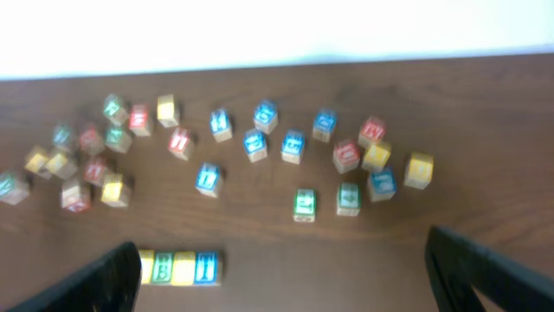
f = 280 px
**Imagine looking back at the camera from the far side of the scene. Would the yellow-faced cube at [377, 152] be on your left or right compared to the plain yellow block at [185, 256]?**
Left.

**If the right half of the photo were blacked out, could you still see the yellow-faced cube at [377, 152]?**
No.

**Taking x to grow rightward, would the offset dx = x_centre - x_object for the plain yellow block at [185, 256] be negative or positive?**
Positive.

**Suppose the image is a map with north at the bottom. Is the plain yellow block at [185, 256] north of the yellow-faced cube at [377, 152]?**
Yes.

